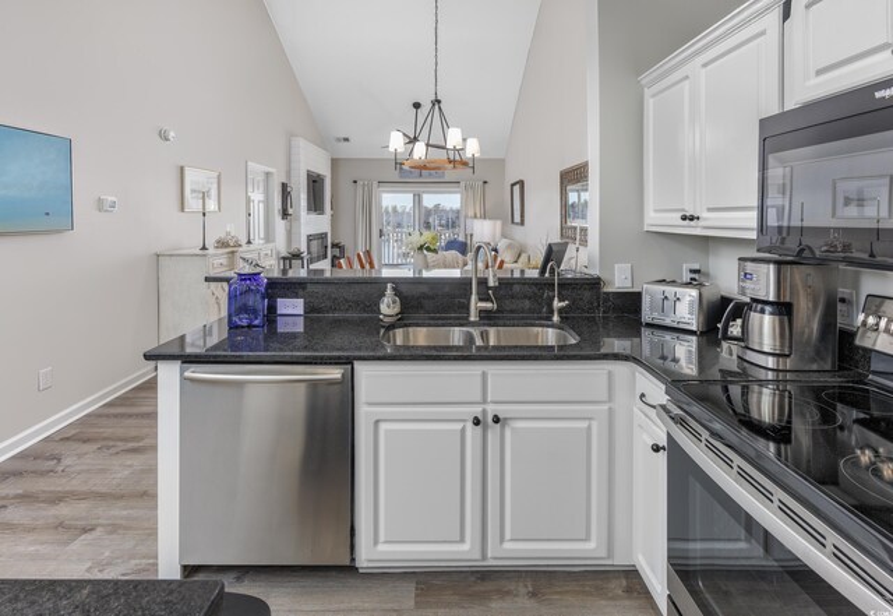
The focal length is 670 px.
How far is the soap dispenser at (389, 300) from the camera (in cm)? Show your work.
Endpoints: (389, 282), (389, 322)
Physical size: about 16.3 cm
Size in pixels = 322 - 282 = 40 px
Distance from the camera = focal length * physical size / size in pixels = 670 * 16.3 / 40 = 273.0 cm
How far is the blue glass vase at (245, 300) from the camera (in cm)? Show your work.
Endpoints: (247, 272), (247, 328)
Physical size: about 22.6 cm
Size in pixels = 328 - 272 = 56 px
Distance from the camera = focal length * physical size / size in pixels = 670 * 22.6 / 56 = 270.4 cm
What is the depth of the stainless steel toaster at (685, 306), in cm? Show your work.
Endpoints: (641, 301), (720, 307)
Physical size: about 30.9 cm
Size in pixels = sqrt((720 - 641)^2 + (307 - 301)^2) = 79 px
Distance from the camera = focal length * physical size / size in pixels = 670 * 30.9 / 79 = 262.1 cm
